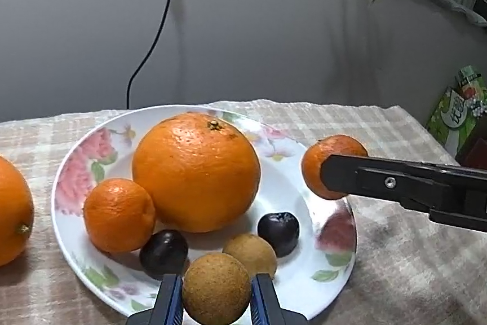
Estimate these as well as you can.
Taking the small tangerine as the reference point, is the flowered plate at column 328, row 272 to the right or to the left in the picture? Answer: Right
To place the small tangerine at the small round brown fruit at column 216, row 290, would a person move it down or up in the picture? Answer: Down
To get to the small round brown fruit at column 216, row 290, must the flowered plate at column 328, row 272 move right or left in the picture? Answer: Left
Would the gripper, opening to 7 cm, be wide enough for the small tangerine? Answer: Yes
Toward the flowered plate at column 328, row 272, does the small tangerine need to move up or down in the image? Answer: Down
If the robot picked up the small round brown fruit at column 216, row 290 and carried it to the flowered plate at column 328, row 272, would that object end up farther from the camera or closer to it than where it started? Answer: Farther
